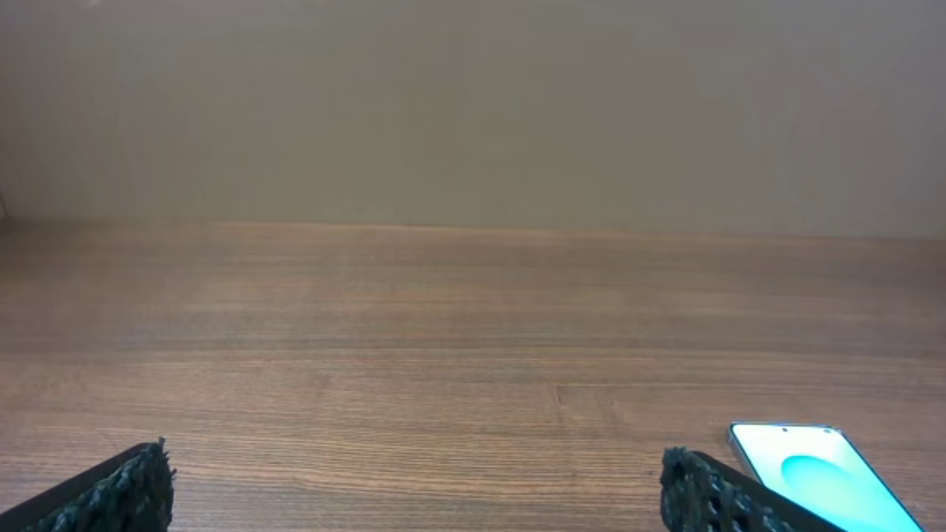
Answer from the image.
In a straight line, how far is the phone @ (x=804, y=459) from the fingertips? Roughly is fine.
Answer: Approximately 32 centimeters.
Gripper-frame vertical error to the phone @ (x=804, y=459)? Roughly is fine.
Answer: Down 16 centimeters.
